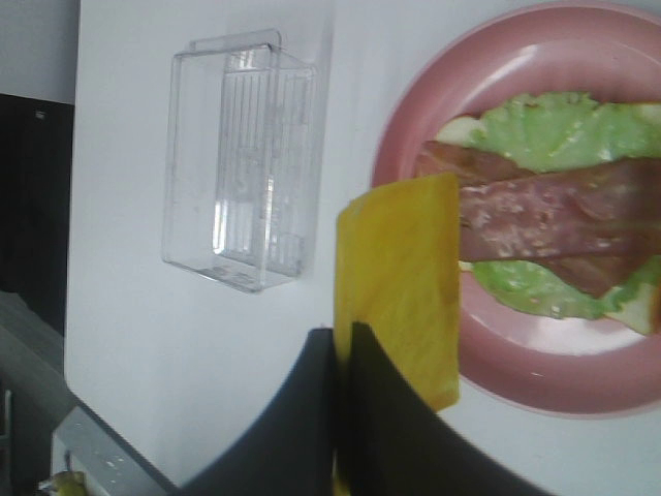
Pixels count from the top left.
<question>distance camera point [49, 268]</question>
<answer>The depth is 104.0 cm.</answer>
<question>What depth would a depth sensor at the camera report for point [480, 408]?</question>
<answer>About 31.9 cm.</answer>
<question>Kindly provide the distance between point [308, 21] and point [491, 179].</question>
<answer>It comes to 21.6 cm.</answer>
<question>What distance separates point [271, 88] from the camera?</question>
<answer>It's 43.7 cm away.</answer>
<question>How far from the camera would you say point [20, 344] is?</question>
<answer>Approximately 267.6 cm.</answer>
<question>What depth does the camera see point [308, 21] at?</question>
<answer>It's roughly 41.2 cm from the lens.</answer>
<question>Tell me the distance between the camera and point [465, 436].</question>
<answer>32.5 cm or so.</answer>
